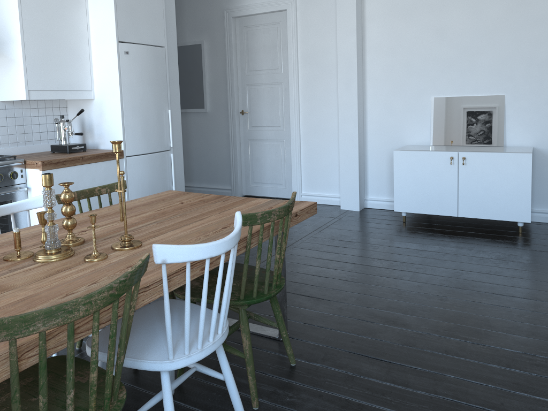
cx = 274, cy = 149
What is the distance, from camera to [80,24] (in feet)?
13.3

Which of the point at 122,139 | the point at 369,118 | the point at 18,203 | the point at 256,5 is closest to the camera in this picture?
the point at 18,203

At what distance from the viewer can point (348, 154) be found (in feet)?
17.3

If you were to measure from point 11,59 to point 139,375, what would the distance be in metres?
2.71

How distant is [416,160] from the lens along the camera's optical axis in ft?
14.9

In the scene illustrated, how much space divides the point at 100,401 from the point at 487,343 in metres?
1.90

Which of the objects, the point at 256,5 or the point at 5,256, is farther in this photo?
the point at 256,5

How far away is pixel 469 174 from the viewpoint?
432 centimetres

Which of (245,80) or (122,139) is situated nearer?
(122,139)

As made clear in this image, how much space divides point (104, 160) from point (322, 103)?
2660 millimetres

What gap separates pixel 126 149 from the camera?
4.13m

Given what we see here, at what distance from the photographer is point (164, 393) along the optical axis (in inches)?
59.9

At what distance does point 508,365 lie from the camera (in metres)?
2.18

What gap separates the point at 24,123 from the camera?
404 centimetres

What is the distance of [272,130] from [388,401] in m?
4.29

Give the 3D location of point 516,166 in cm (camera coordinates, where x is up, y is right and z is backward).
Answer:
(-15, 213, -413)

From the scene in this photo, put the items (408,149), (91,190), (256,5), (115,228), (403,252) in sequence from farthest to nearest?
(408,149) → (256,5) → (403,252) → (91,190) → (115,228)

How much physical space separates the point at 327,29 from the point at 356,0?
0.51 m

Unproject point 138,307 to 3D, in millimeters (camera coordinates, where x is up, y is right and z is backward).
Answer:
(-464, -396, -1382)

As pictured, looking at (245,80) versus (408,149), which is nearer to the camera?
(245,80)

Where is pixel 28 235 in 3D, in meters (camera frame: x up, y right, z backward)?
(-0.37, -1.05, -2.01)

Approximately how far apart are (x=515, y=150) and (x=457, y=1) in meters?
3.17

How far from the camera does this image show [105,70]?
162 inches
